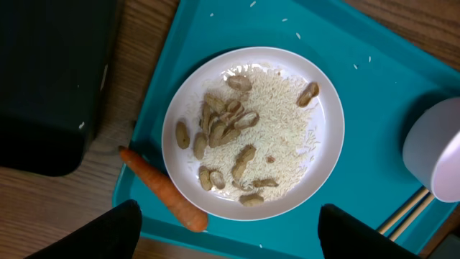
Prompt: Would the hand remain short of the carrot @ (192, 216) following a 30 centimetres forward move along its axis?
Response: no

Prompt: Checking alignment with the carrot @ (192, 216): does the arm go left or right?
Response: left

Prompt: In this image, is the white bowl @ (226, 208) less than 8 centimetres from the tips of the fingers?
Response: no

Prompt: Give the up/down error between the gripper's forward axis and the carrot @ (192, 216), measured in the wrist camera view. No need to be exact. Don't use digits.
Response: down by twelve centimetres

